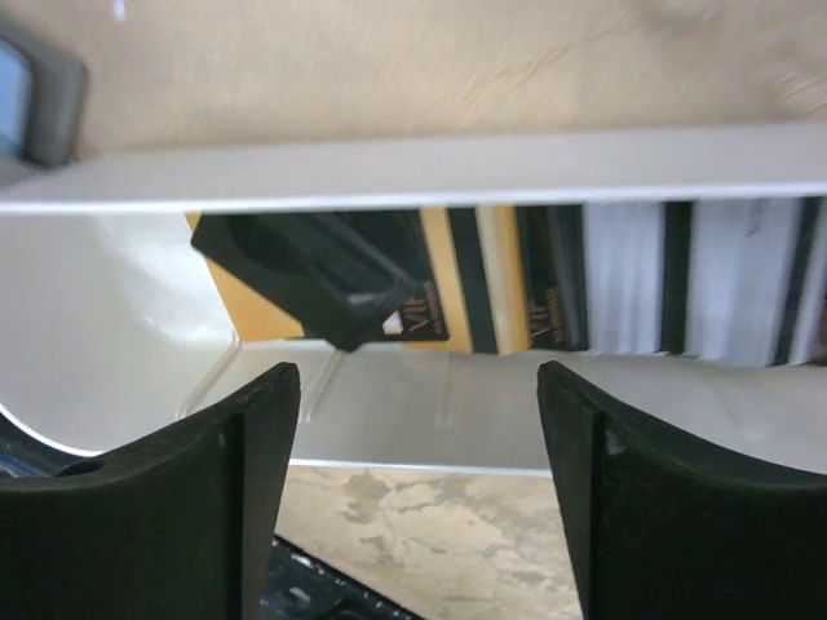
(1) Tell me whether the jaws would still fall short of the holder at (39,91) once pushed 25 cm along their axis. True or false? Not visible? Then just say "can't see it".
Solution: false
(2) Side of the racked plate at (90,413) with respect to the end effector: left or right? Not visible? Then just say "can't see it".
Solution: can't see it
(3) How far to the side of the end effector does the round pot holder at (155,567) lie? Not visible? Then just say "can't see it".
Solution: can't see it
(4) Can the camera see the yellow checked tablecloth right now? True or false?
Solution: false
